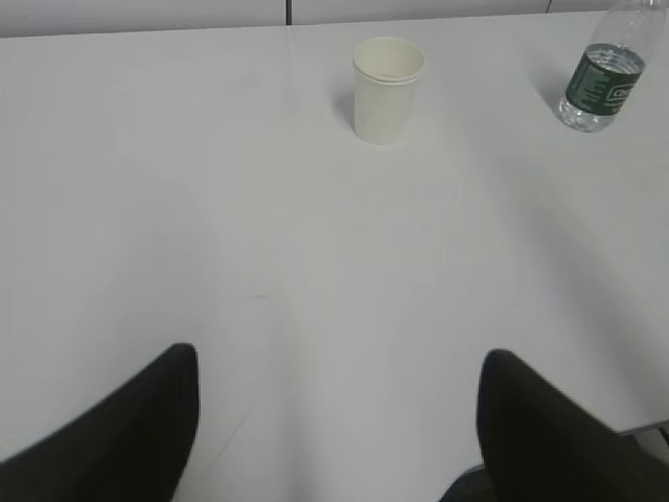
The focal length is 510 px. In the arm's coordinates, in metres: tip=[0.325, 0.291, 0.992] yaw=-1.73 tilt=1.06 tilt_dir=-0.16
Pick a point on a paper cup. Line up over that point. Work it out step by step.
Paper cup: pixel (389, 63)
Spot straight below the gripper: below the image
Error right in the image ≈ 0.051 m
Error up in the image ≈ 0.407 m
Image right, in the arm's axes = (cos(yaw), sin(yaw)) = (cos(-1.73), sin(-1.73)) = (-0.159, -0.987)
Image up, in the arm's axes = (-sin(yaw), cos(yaw)) = (0.987, -0.159)
Move = error right · image right + error up · image up = 0.051 · (-0.159, -0.987) + 0.407 · (0.987, -0.159) = (0.394, -0.115) m
New position = tip + move = (0.325, 0.291) + (0.394, -0.115) = (0.719, 0.176) m
Length of the move = √(0.394² + (-0.115)²) = 0.410 m
Lined up before the move (within 0.02 m)? 0.410 ≥ 0.02, so no
